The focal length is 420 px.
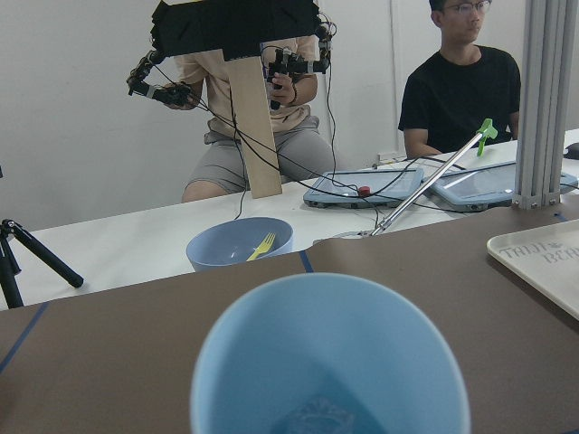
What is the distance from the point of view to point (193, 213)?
3.946ft

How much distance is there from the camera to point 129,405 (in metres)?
0.419

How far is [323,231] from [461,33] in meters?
1.006

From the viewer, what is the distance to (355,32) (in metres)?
2.326

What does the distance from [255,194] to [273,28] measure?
1.483 feet

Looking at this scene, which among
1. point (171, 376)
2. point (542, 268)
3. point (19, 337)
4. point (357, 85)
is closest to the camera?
point (171, 376)

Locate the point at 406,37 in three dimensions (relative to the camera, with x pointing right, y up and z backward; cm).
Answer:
(66.0, 103.0, -237.8)

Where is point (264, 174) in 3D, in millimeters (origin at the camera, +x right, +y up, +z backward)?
(-73, 131, -1216)

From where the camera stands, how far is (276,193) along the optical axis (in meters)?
1.241

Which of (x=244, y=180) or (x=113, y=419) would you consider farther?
(x=244, y=180)

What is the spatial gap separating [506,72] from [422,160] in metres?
0.666

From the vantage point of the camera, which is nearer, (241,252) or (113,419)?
(113,419)

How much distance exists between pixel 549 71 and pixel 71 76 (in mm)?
2215

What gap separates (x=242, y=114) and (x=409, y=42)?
164.0 cm

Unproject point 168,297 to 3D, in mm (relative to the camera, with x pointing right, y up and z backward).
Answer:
(-172, -112, -598)

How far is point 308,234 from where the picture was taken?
3.151ft

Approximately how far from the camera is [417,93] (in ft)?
5.405

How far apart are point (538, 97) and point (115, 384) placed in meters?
0.676

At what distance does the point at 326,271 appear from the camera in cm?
59.9

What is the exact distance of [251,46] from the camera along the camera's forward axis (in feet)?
3.587

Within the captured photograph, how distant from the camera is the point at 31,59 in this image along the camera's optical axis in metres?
2.088

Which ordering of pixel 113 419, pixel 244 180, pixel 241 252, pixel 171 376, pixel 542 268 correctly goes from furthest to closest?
pixel 244 180
pixel 241 252
pixel 542 268
pixel 171 376
pixel 113 419

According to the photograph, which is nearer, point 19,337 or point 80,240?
point 19,337
